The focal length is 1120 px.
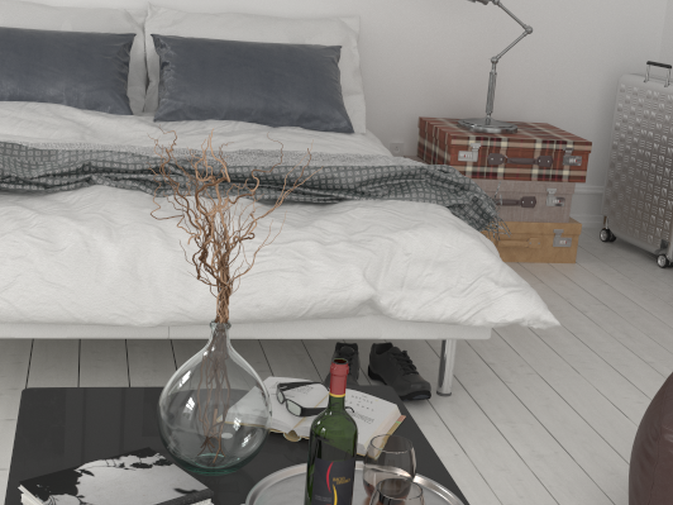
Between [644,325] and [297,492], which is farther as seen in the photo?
[644,325]

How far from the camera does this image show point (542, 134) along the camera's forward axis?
16.3 ft

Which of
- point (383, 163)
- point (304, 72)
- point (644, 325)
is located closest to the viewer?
point (383, 163)

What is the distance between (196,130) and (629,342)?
183 centimetres

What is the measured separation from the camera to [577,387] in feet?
11.6

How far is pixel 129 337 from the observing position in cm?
305

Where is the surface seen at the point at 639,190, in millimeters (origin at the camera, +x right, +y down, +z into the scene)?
(1406, -288, 5184)

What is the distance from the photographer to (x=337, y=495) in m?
1.87

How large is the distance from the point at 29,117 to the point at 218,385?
8.24 feet

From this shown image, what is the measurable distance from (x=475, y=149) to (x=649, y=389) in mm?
1531

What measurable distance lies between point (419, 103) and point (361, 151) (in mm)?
1239

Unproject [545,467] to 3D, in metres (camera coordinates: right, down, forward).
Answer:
(0.55, 0.56, 2.96)

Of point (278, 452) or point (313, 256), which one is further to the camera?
point (313, 256)

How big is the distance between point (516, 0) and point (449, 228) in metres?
2.47

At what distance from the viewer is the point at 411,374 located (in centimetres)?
332

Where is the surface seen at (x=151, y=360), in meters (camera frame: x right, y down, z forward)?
(-0.57, 0.33, 3.48)

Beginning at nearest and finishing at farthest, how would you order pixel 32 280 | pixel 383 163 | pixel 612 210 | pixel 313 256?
1. pixel 32 280
2. pixel 313 256
3. pixel 383 163
4. pixel 612 210

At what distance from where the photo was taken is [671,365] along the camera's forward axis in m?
3.81

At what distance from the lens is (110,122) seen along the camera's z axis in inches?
169

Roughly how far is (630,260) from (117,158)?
268cm

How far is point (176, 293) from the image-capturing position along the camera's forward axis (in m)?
2.96

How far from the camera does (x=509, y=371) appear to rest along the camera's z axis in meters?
3.63
